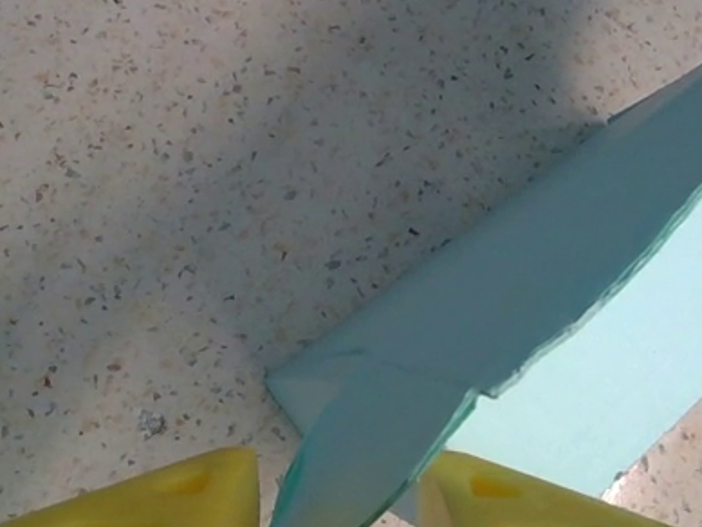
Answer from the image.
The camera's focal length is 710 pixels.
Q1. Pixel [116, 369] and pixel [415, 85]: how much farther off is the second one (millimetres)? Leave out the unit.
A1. 40

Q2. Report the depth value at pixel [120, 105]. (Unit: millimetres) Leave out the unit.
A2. 222

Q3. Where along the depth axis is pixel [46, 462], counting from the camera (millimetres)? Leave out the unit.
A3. 196

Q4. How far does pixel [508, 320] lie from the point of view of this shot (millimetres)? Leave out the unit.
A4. 97

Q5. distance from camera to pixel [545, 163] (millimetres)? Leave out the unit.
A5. 248

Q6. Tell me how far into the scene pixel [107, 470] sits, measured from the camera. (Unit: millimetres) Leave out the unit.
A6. 199

